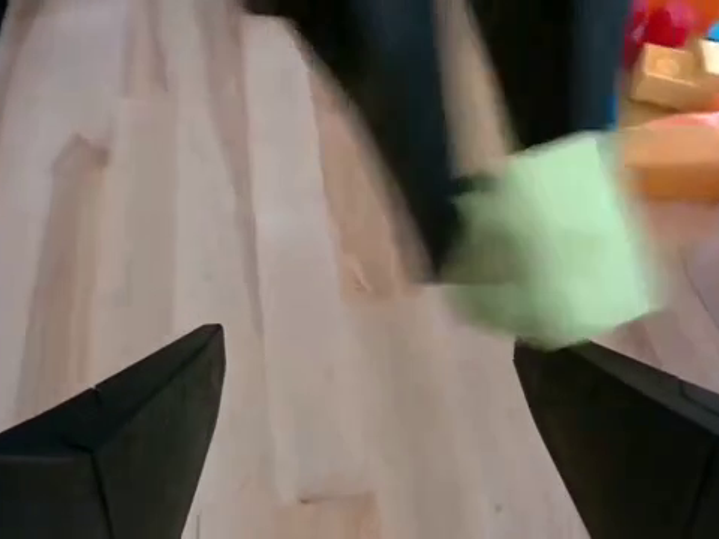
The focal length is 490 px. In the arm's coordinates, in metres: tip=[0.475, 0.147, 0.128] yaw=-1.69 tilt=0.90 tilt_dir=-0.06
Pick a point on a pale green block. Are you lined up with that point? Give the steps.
Pale green block: pixel (548, 274)
Going straight down, the gripper lands at: (380, 457)
Gap right in the image ≈ 0.024 m
Gap up in the image ≈ -0.004 m
Image right, in the arm's axes = (cos(yaw), sin(yaw)) = (cos(-1.69), sin(-1.69)) = (-0.119, -0.993)
Image up, in the arm's axes = (-sin(yaw), cos(yaw)) = (0.993, -0.119)
Move = gap right * image right + gap up * image up = 0.024 * (-0.119, -0.993) + (-0.004) * (0.993, -0.119) = (-0.007, -0.023) m
New position = tip + move = (0.475, 0.147) + (-0.007, -0.023) = (0.468, 0.124) m
Distance to move = sqrt((-0.007)^2 + (-0.023)^2) = 0.024 m
Lined up (within 0.02 m)? 0.024 >= 0.02, so no
